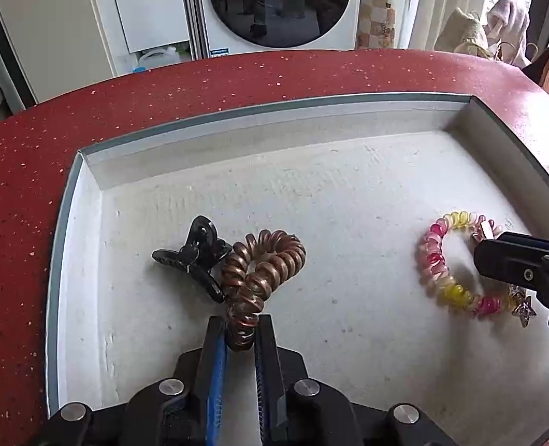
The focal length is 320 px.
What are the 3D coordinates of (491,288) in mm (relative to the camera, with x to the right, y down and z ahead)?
(121, 33, 144)

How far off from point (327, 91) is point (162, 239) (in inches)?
7.60

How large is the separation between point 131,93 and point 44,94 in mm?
717

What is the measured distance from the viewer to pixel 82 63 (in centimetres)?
67.3

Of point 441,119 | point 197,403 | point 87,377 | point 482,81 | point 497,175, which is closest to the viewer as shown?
point 197,403

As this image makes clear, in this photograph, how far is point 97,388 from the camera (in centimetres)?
11.2

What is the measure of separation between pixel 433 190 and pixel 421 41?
3.806ft

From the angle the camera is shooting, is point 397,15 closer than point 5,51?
No

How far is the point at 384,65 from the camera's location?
310 millimetres

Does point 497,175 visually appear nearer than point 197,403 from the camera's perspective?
No

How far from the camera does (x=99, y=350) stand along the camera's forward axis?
124mm

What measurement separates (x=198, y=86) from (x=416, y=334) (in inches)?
10.38

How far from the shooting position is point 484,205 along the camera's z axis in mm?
182

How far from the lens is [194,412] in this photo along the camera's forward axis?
69 millimetres

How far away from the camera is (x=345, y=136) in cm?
21.2

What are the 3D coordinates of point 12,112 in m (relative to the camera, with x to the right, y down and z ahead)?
(-0.820, -0.376, 0.719)

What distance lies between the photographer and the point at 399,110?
0.207 meters

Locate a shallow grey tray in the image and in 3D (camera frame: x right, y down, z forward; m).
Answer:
[68, 252], at (-0.097, 0.013, 0.127)
